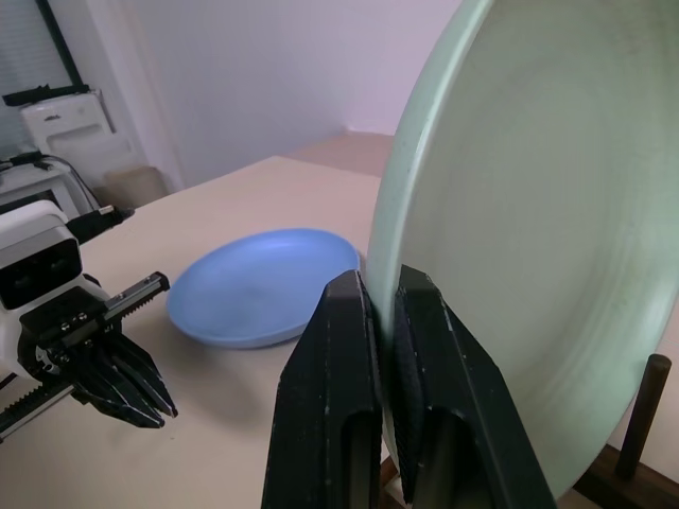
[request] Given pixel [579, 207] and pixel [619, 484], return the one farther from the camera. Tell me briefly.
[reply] Pixel [619, 484], it's more distant.
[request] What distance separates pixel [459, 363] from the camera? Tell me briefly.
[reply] The camera is 6.5 cm from pixel [459, 363].
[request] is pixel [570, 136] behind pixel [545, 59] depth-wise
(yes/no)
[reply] Yes
